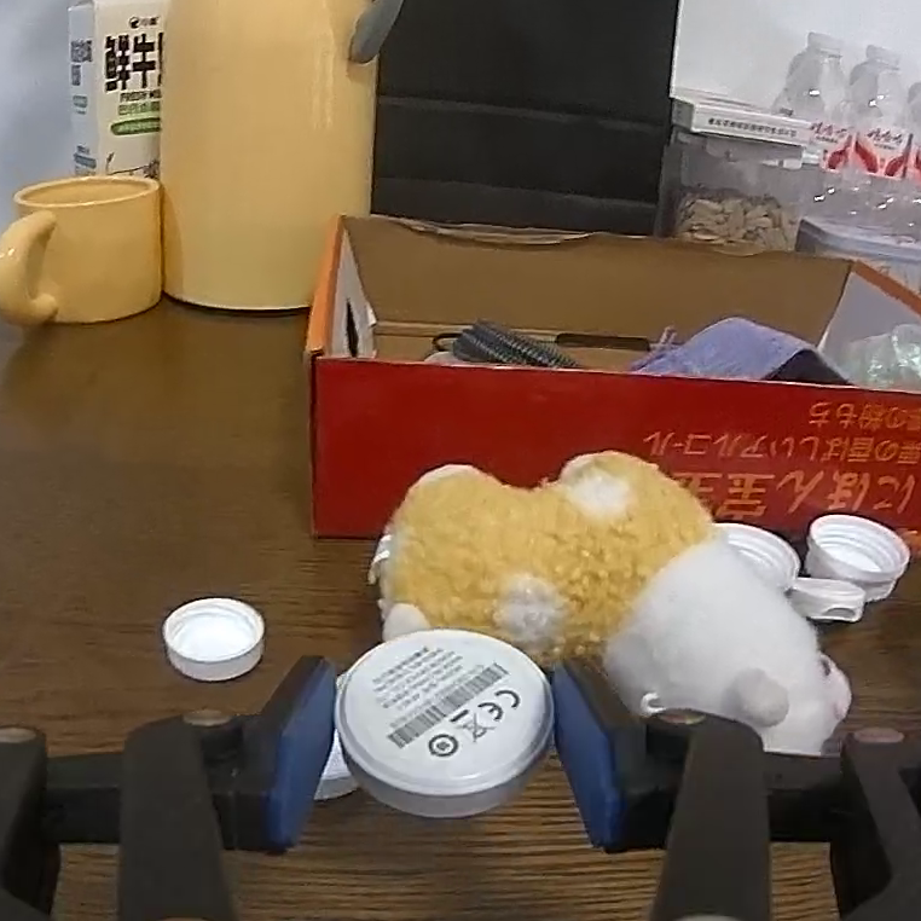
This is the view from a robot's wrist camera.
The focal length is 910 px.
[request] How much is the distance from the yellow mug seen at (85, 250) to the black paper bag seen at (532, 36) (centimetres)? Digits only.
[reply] 35.7
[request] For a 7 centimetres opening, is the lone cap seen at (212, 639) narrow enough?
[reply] Yes
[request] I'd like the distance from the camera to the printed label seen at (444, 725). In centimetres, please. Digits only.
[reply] 14.5
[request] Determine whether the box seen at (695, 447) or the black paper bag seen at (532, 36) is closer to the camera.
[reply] box
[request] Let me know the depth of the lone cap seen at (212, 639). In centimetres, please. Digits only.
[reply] 25.9
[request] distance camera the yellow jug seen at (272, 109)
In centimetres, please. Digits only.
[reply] 49.8
